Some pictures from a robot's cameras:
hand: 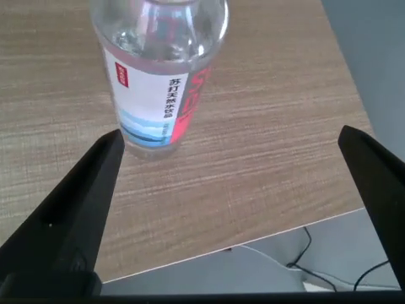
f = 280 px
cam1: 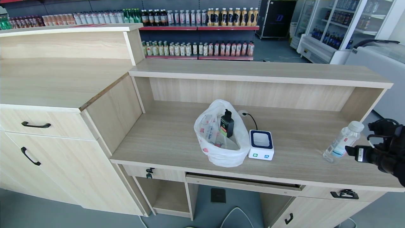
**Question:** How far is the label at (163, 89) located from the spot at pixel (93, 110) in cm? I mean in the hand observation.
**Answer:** 15.8 centimetres

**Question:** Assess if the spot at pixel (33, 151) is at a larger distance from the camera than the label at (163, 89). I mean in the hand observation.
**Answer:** yes

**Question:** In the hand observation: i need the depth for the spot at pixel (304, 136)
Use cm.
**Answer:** 29.2 centimetres

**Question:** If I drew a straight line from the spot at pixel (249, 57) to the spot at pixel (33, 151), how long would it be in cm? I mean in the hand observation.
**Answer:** 23.2 centimetres

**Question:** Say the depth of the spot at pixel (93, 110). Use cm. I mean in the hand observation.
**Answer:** 25.4 centimetres

